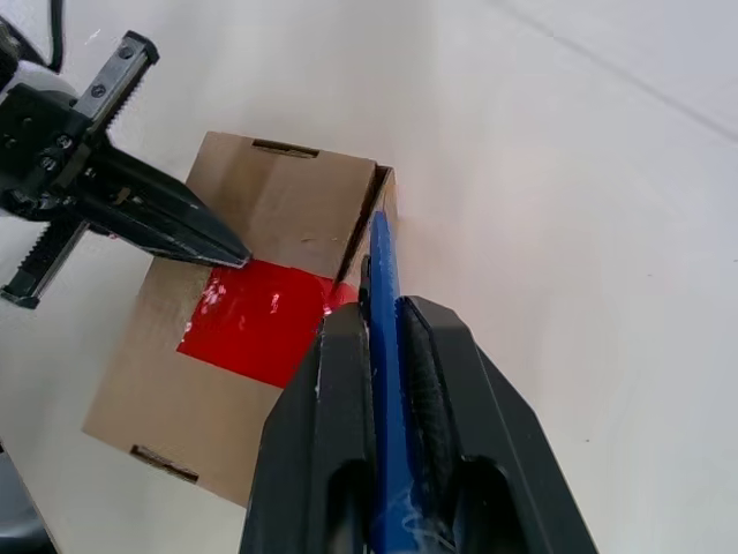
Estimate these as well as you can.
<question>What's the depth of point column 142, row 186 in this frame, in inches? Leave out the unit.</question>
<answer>7.0</answer>
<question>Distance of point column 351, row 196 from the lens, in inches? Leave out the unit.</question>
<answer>7.1</answer>
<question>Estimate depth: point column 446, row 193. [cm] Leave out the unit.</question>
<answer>25.1</answer>
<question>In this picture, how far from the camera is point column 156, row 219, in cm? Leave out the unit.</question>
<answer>17.4</answer>
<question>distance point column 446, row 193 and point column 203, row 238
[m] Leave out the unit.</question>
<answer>0.136</answer>
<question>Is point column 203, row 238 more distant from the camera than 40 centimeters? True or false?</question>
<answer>False.</answer>
